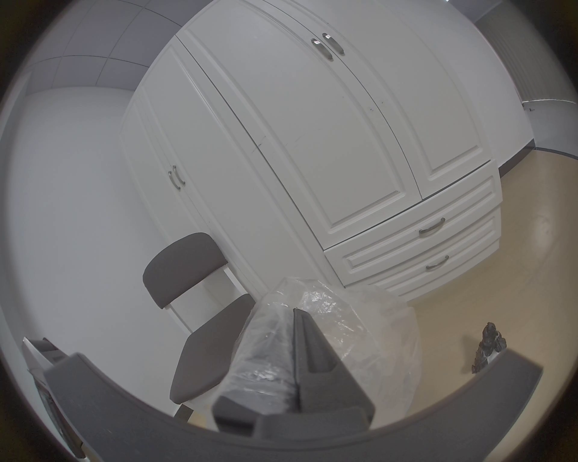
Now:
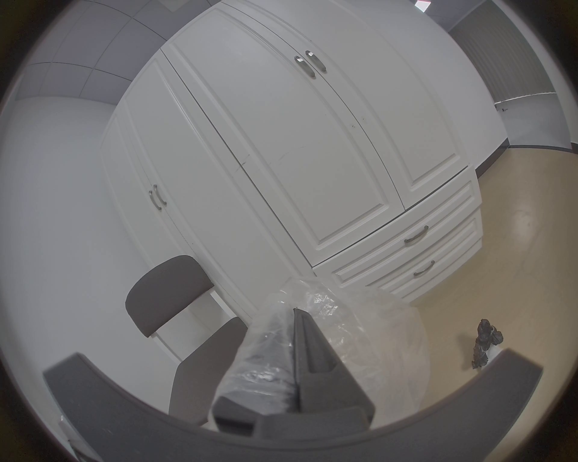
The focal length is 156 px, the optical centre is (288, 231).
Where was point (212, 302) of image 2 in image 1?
[225, 278]
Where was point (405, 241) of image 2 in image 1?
[420, 232]
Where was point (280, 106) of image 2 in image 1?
[296, 87]
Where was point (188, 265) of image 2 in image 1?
[204, 242]
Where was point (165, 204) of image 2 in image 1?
[184, 184]
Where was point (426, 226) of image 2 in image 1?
[443, 219]
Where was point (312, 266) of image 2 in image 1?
[324, 249]
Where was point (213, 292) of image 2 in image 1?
[227, 269]
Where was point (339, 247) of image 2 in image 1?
[351, 231]
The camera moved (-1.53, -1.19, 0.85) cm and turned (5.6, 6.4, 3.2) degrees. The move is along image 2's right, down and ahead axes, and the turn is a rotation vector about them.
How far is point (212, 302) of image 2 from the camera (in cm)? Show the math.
In image 1: (225, 278)
Lens distortion: too large to triangulate
Depth ≈ 69.1 cm
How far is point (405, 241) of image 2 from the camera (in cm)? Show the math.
In image 1: (420, 232)
Lens distortion: too large to triangulate
Depth ≈ 47.5 cm
